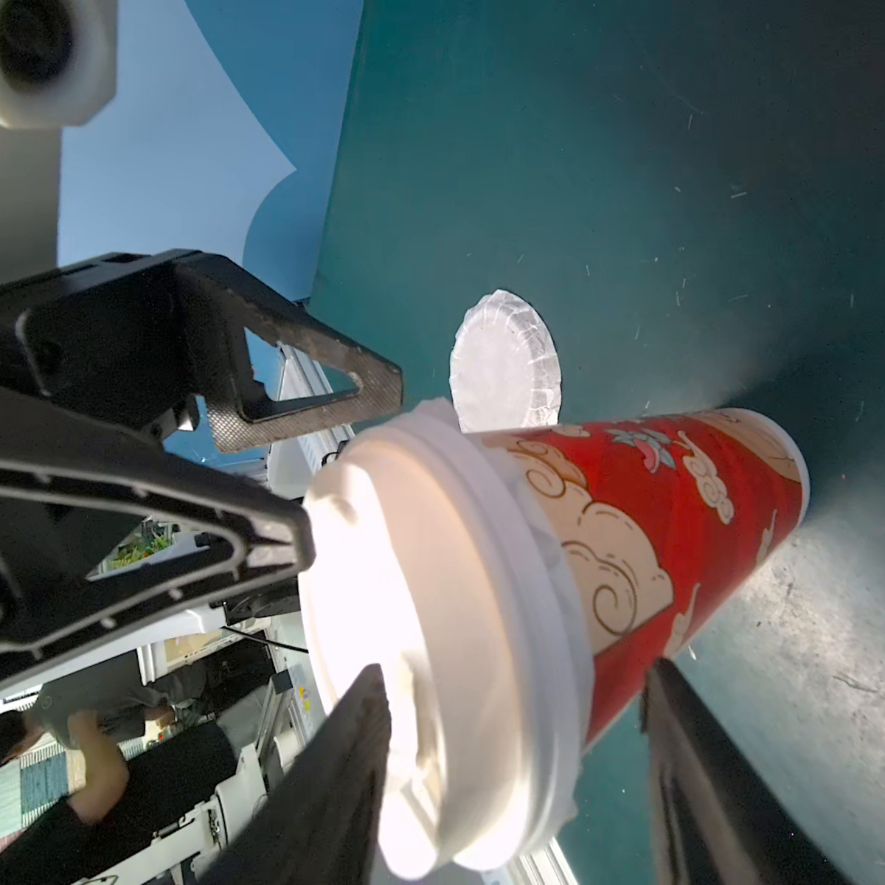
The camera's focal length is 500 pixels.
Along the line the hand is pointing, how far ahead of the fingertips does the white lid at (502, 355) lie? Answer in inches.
About 9.8 in.
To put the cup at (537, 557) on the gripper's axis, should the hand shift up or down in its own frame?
Move the gripper up.
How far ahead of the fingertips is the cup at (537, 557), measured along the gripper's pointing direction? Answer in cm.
0.5 cm or so.
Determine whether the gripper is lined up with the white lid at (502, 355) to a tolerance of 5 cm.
Yes.
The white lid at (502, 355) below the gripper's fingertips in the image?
No.
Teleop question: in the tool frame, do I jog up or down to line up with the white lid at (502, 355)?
You'd move down.
